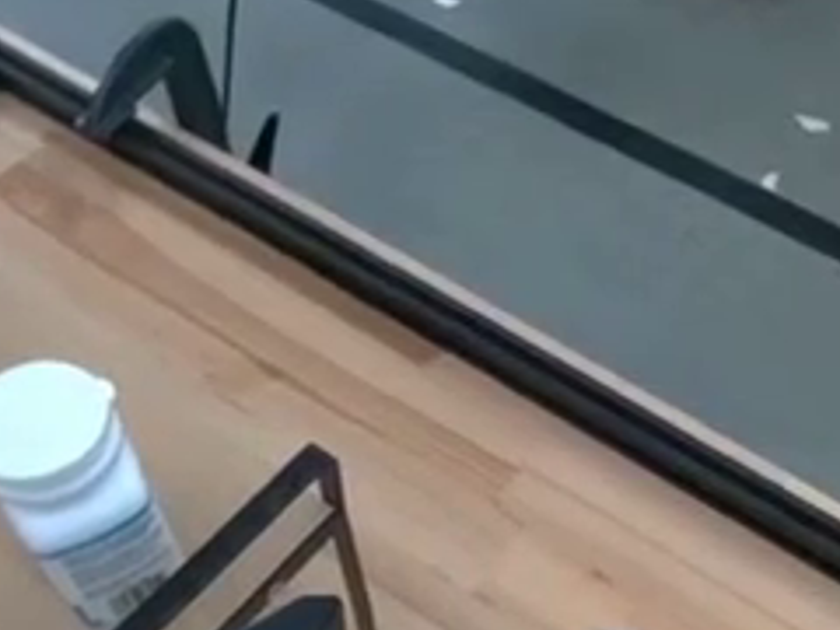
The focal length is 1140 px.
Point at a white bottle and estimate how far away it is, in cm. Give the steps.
Location: (43, 432)
Edge pixels: (6, 372), (153, 589)
Apparent span = √((153 − 6)² + (589 − 372)²) = 262 px
Actual span ≈ 7.7 cm
Depth = focal length × actual span ÷ apparent span = 1140 × 7.7 ÷ 262 = 33.5 cm
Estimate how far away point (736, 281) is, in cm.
176.6
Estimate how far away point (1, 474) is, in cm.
30.1
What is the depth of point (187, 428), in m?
0.407
